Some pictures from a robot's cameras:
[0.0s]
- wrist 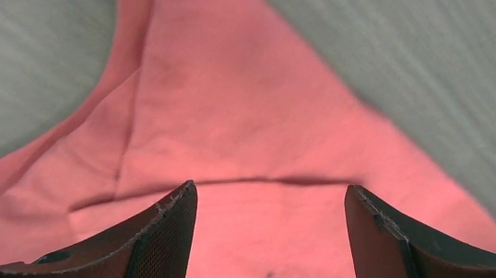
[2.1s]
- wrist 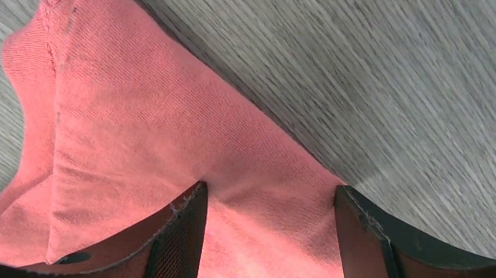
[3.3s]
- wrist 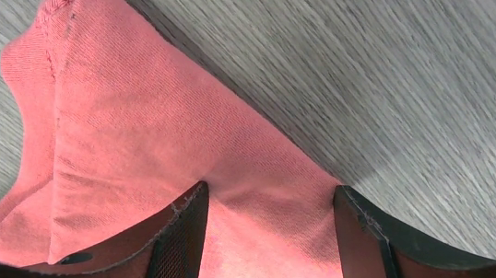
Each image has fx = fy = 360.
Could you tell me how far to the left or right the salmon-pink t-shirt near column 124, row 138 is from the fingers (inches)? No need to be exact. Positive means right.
-2
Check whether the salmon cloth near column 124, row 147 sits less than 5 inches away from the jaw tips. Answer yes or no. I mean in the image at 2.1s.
yes
